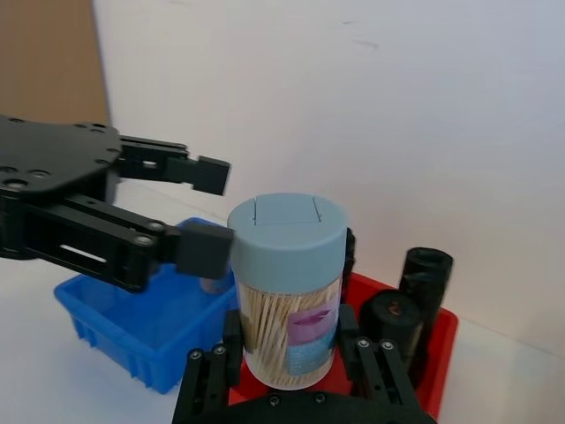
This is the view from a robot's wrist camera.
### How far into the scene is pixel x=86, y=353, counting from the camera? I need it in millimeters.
408

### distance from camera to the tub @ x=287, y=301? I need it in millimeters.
128

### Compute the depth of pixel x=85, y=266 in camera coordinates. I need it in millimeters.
110

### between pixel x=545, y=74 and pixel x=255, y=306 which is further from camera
pixel x=545, y=74

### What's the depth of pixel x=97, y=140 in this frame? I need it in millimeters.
156

